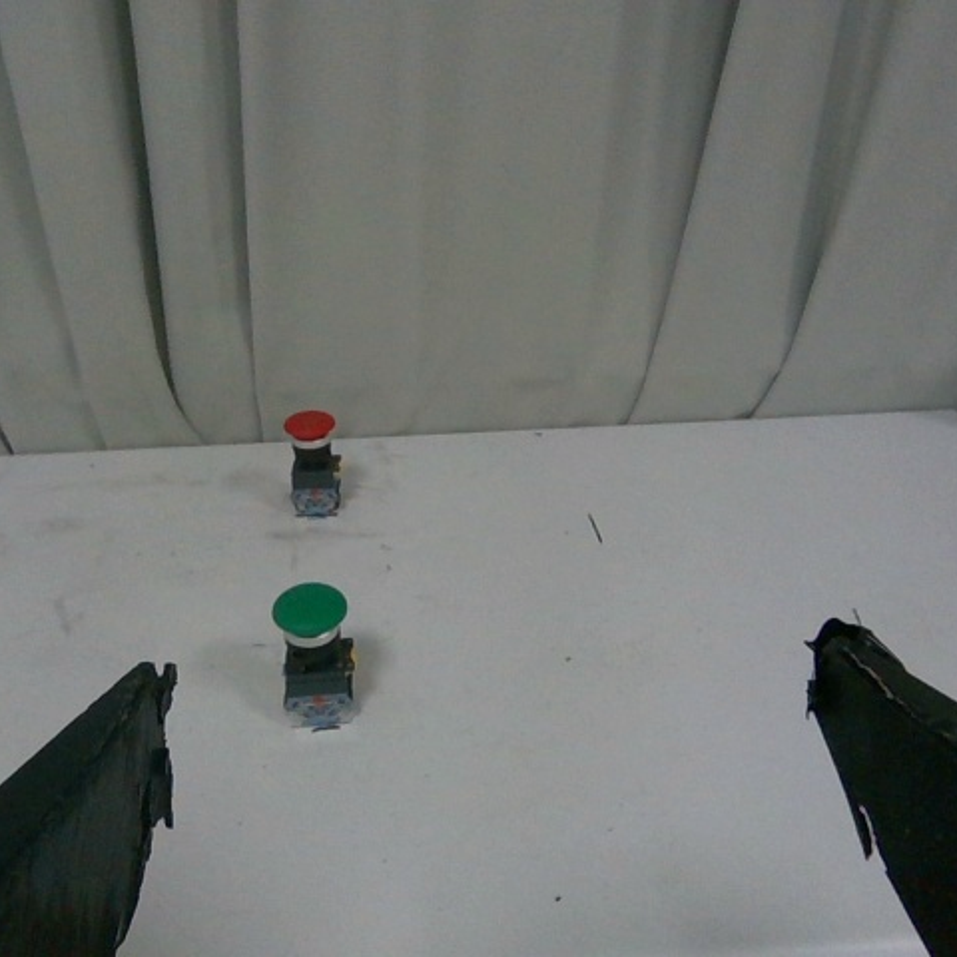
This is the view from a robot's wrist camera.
Should the end effector go left or right so it's aligned with the green-capped button? left
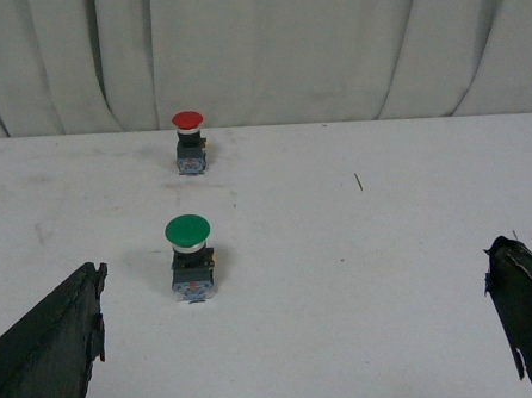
Should the end effector go left or right so it's aligned with the green-capped button? left
